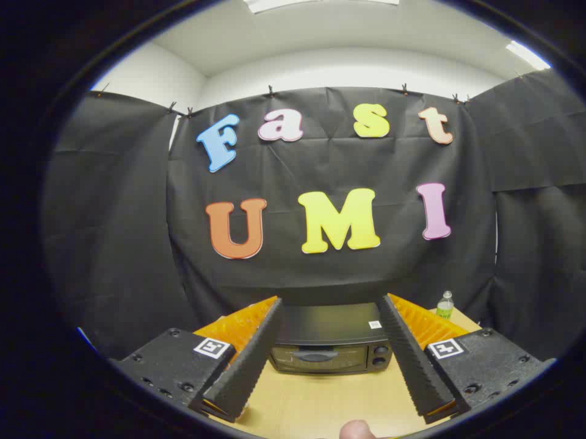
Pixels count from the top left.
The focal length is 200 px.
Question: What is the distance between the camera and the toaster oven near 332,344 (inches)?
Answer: It's roughly 14.5in from the lens.

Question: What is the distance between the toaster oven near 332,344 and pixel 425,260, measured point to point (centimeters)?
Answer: 68.9cm

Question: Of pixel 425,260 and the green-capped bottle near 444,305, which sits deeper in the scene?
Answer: Probably pixel 425,260.

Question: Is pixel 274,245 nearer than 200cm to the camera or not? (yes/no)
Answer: yes

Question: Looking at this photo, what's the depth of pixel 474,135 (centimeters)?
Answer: That's 75.9cm.

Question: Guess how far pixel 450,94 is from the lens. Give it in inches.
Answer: About 33.5in.

